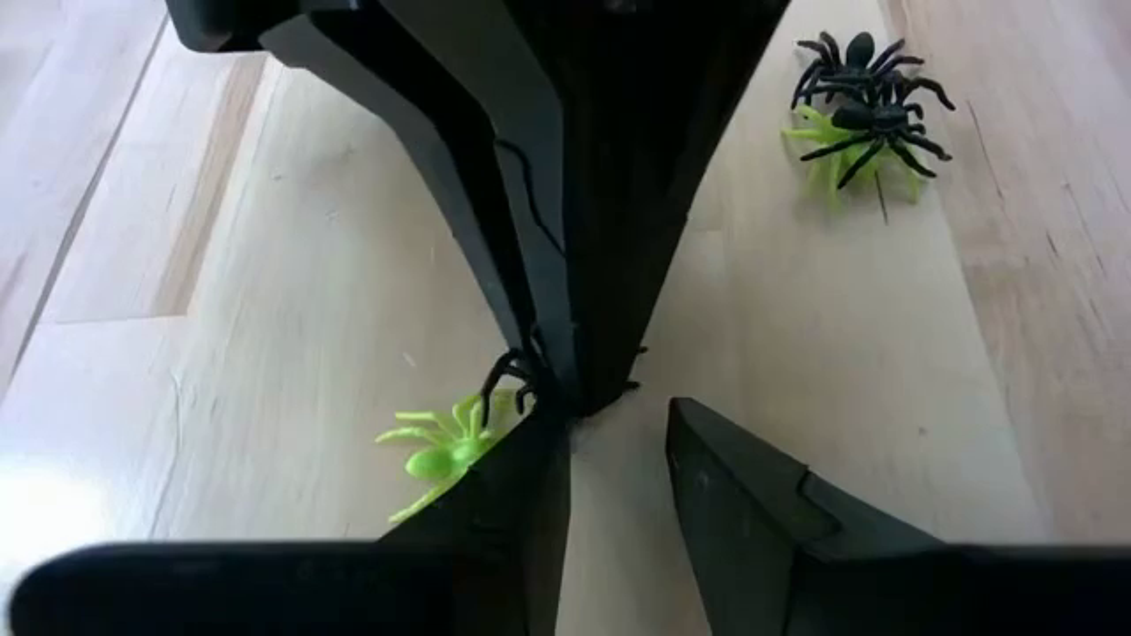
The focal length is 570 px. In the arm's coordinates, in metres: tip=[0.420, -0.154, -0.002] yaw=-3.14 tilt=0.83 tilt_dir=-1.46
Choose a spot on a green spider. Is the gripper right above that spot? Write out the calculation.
Green spider: pixel (442, 440)
Where the gripper would land: (623, 423)
Error right in the picture ≈ -0.037 m
Error up in the picture ≈ -0.002 m
Picture right, in the arm's axes = (cos(yaw), sin(yaw)) = (cos(-3.14), sin(-3.14)) = (-1.000, -0.002)
Picture up, in the arm's axes = (-sin(yaw), cos(yaw)) = (0.002, -1.000)
Move = error right × picture right + error up × picture up = -0.037 × (-1.000, -0.002) + (-0.002) × (0.002, -1.000) = (0.037, 0.002) m
Target = tip + move = (0.420, -0.154) + (0.037, 0.002) = (0.457, -0.152) m
Length of the move = √(0.037² + 0.002²) = 0.037 m
Lined up (within 0.02 m)? 0.037 ≥ 0.02, so no
